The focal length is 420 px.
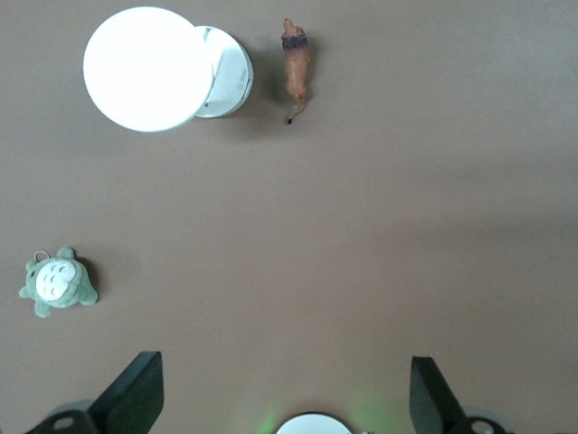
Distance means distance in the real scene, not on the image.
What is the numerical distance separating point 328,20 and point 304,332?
475 millimetres

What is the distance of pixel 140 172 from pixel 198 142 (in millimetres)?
103

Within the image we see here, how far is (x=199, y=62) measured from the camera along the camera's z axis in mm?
398

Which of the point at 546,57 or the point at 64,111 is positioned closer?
the point at 546,57

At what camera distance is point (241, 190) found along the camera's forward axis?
64.7 centimetres

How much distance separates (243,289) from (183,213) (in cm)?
15.3

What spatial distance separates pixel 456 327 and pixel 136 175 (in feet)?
1.835

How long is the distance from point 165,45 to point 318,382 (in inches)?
22.31

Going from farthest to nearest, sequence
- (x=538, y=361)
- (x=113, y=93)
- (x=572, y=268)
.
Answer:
(x=538, y=361) → (x=572, y=268) → (x=113, y=93)

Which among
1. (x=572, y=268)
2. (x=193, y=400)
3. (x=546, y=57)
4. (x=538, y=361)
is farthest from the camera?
(x=193, y=400)

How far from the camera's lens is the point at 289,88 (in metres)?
0.560

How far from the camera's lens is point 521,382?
68.0 centimetres

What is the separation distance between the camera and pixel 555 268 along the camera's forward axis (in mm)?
629

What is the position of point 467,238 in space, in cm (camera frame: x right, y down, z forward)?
(27.4, 3.2, 63.0)

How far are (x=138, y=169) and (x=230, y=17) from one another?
0.848 ft

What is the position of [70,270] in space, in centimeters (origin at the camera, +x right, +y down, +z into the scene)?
(-33.1, 8.2, 65.6)

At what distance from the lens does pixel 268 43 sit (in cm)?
59.3

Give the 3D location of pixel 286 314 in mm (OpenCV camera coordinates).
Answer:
(-3, 159, 689)

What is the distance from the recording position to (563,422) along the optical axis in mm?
692

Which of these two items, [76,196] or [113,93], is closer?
[113,93]

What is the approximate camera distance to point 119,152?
0.650 meters

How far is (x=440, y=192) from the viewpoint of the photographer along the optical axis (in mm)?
618
